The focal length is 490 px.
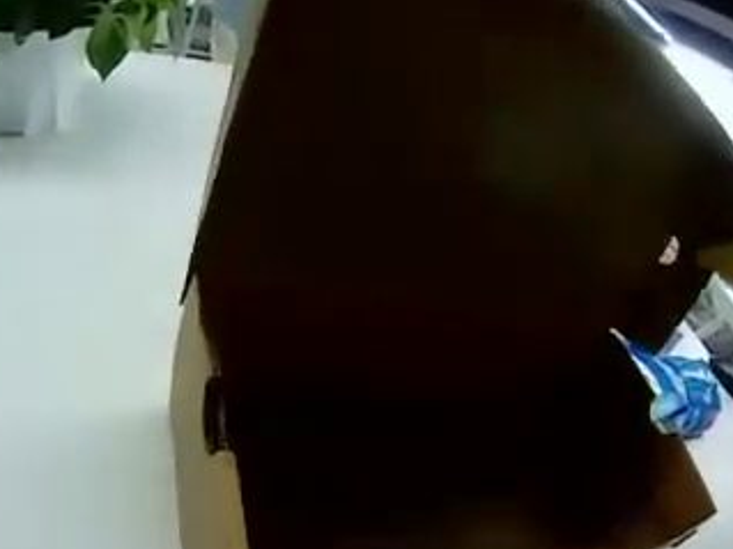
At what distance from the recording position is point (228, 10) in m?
2.388

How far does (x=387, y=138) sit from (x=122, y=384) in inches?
7.15

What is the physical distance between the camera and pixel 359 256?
0.210 metres

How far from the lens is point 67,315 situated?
0.250 metres

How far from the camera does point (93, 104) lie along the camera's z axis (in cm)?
55.3

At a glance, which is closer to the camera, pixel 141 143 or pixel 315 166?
pixel 315 166

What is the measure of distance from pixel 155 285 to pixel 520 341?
23.6 cm

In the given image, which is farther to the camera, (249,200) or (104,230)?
(104,230)

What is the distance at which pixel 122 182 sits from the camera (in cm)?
40.3

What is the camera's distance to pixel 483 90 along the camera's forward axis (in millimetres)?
180

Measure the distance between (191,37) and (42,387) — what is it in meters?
2.996

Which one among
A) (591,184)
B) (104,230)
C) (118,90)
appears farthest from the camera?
(118,90)

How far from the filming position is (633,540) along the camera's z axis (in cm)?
25.8

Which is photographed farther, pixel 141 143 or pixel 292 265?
pixel 141 143

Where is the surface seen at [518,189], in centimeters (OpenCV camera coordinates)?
(7.1, -4.0, 21.4)

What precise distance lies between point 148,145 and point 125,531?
434 mm

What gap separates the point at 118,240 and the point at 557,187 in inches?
11.71

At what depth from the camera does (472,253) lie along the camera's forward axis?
22.9cm

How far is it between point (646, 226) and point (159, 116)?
0.565m

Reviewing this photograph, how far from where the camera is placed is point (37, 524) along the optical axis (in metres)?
0.148

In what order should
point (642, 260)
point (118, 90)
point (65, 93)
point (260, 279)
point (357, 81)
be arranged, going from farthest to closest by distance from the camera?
1. point (118, 90)
2. point (65, 93)
3. point (642, 260)
4. point (260, 279)
5. point (357, 81)

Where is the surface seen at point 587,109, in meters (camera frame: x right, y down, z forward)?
(0.102, -0.077, 0.195)

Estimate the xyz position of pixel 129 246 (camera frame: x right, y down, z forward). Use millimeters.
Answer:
(-172, -25, 328)
